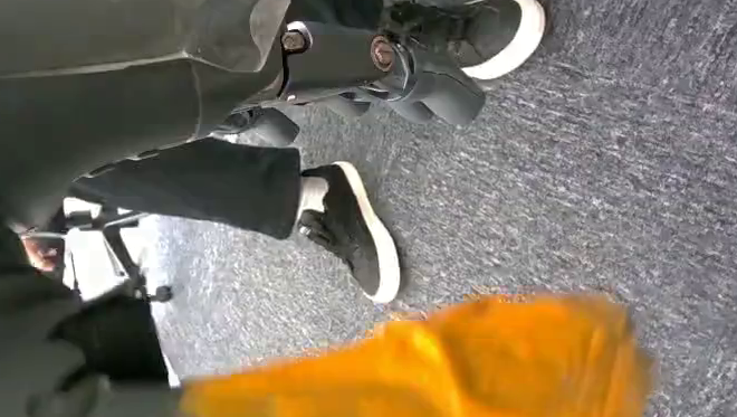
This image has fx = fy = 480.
<question>please estimate depth for the spot at x=675, y=302
In millimeters, please. Digits only.</question>
<answer>512</answer>
<question>please estimate depth for the spot at x=627, y=57
In millimeters, please. Digits only.</question>
<answer>539</answer>
<question>please estimate depth for the spot at x=475, y=190
In millimeters, please. Digits only.</question>
<answer>693</answer>
<question>please estimate depth for the spot at x=628, y=183
In millimeters, please. Digits only.</question>
<answer>542</answer>
<question>please estimate depth for the spot at x=393, y=123
In millimeters, please. Digits only.</question>
<answer>804</answer>
<question>please estimate depth for the spot at x=611, y=102
In millimeters, please. Digits only.</question>
<answer>552</answer>
<question>What is the depth value of the spot at x=314, y=224? In millimeters, please. Digits only.</question>
<answer>806</answer>
